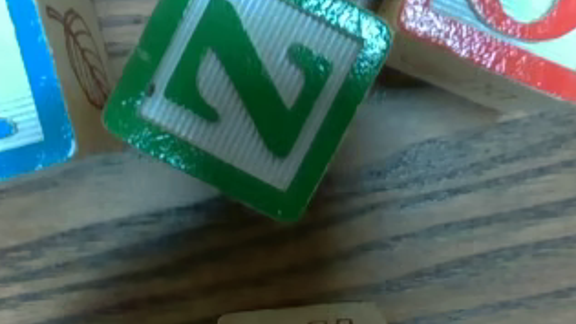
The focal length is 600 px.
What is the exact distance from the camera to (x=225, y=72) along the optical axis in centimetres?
7.9

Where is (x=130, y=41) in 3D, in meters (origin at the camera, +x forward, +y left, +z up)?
(0.108, 0.028, 0.022)

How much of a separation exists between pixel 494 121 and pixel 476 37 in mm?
35

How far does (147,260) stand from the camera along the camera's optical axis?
111 mm

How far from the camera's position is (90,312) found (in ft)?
0.366

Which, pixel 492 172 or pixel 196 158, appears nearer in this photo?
pixel 196 158

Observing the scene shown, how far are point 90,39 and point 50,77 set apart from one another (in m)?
0.022

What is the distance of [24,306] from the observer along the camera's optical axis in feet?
0.365

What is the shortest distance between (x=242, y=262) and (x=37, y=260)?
0.038 meters

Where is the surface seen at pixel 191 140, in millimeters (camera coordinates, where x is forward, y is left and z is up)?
(79, 13, 3)

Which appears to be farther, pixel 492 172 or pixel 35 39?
pixel 492 172

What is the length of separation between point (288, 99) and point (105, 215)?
0.049 meters

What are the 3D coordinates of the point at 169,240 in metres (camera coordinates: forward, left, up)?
(0.111, 0.022, -0.015)

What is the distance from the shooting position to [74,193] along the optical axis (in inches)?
4.33

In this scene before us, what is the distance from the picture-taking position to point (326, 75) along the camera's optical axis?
7.9cm

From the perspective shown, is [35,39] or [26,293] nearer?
[35,39]

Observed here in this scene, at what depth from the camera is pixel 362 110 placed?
10.9 centimetres

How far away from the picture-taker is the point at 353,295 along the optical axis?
0.112 m

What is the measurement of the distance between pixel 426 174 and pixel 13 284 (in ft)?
0.262

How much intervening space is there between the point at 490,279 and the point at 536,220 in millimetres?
14

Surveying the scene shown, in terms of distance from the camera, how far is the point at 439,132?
11.0 cm
